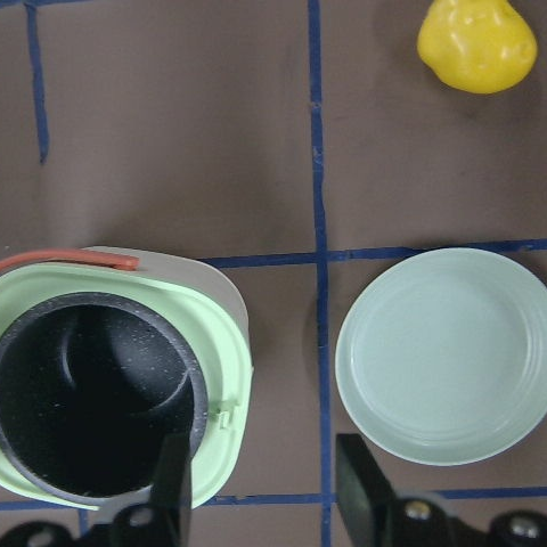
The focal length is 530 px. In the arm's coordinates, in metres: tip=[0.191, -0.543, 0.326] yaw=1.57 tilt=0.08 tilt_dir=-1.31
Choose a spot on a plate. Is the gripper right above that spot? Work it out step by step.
Plate: pixel (450, 356)
Where the gripper would land: (263, 296)
Offset right in the image ≈ 0.168 m
Offset up in the image ≈ -0.054 m
Image right, in the arm's axes = (cos(yaw), sin(yaw)) = (cos(1.57), sin(1.57)) = (0.001, 1.000)
Image up, in the arm's axes = (-sin(yaw), cos(yaw)) = (-1.000, 0.001)
Move = offset right · image right + offset up · image up = 0.168 · (0.001, 1.000) + (-0.054) · (-1.000, 0.001) = (0.054, 0.168) m
New position = tip + move = (0.191, -0.543) + (0.054, 0.168) = (0.245, -0.375) m
Distance to move = √(0.054² + 0.168²) = 0.176 m
Lined up (within 0.02 m)? 0.176 ≥ 0.02, so no
